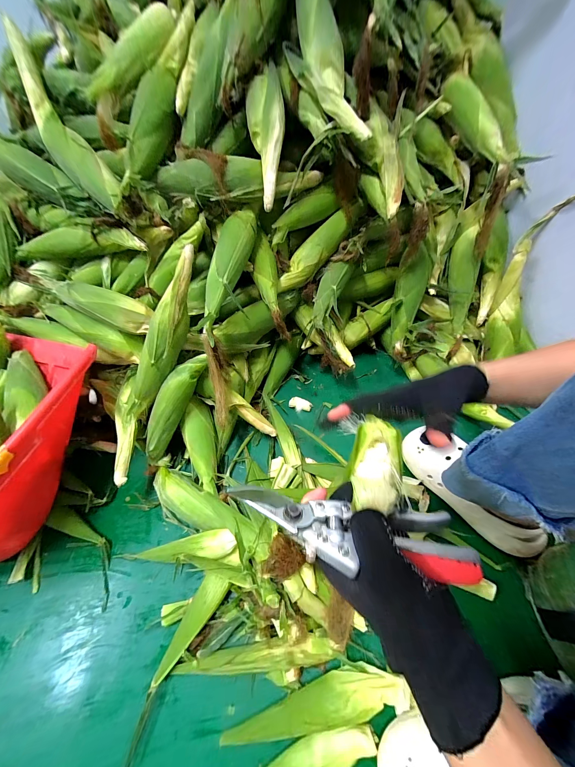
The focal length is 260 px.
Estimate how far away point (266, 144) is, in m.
0.464
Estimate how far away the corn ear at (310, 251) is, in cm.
60.0
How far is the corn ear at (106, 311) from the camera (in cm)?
54.9
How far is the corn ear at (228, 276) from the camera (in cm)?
51.2
